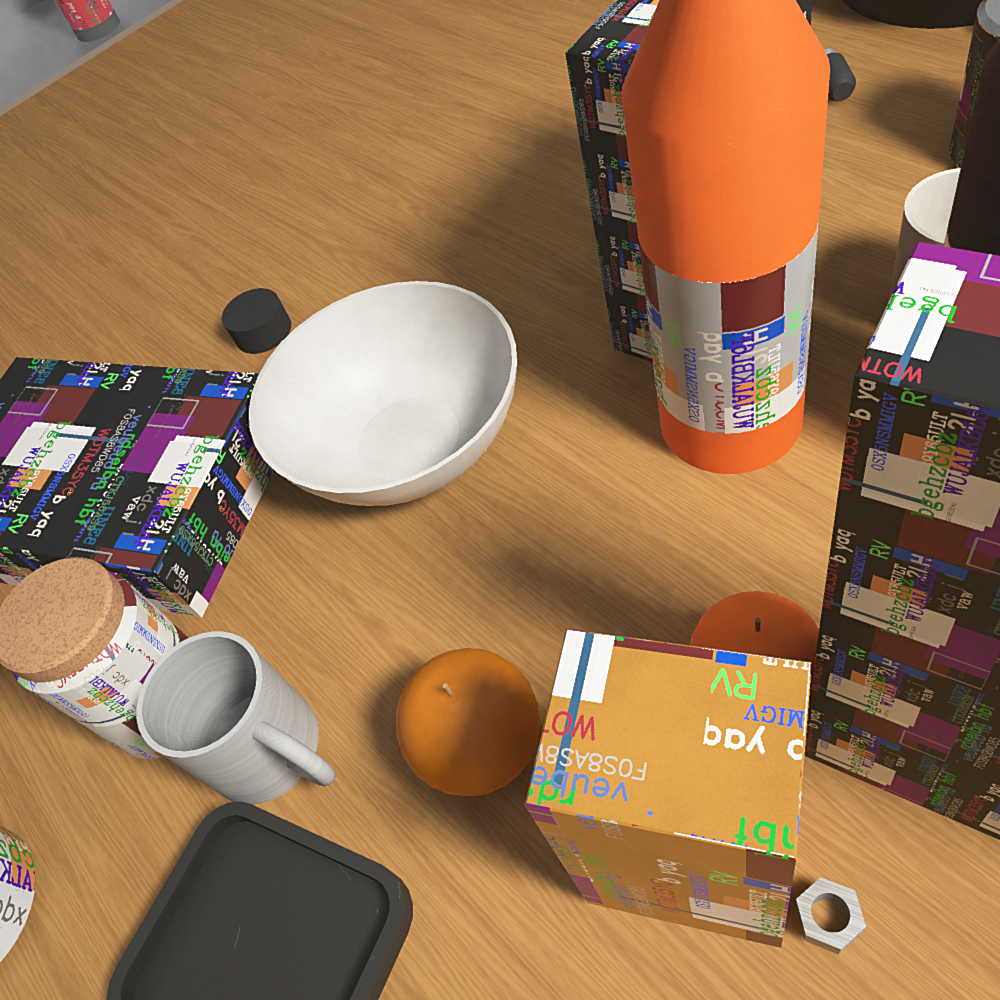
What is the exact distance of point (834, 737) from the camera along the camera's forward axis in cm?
41.8

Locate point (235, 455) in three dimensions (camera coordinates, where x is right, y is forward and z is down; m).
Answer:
(-0.173, 0.599, -0.029)

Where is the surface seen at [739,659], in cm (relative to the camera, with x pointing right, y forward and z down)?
(8.5, 32.6, 5.7)

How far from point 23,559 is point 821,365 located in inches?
20.70

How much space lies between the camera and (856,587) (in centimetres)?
31.0

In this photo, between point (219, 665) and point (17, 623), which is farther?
point (219, 665)

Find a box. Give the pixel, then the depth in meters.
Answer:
(127, 473), 0.589 meters

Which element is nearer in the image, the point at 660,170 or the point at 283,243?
the point at 660,170

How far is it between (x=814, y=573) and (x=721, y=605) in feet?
0.287

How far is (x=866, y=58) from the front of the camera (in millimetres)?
766

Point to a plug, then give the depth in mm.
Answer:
[839, 77], 723 mm

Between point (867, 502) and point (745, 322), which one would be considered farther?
point (745, 322)

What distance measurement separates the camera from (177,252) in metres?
0.822

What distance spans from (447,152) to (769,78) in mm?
501

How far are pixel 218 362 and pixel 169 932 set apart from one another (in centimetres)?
41.9

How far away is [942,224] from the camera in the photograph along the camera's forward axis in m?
0.579

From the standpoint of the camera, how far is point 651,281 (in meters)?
0.469

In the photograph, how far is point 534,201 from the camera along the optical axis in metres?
0.753

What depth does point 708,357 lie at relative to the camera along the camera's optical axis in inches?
18.92
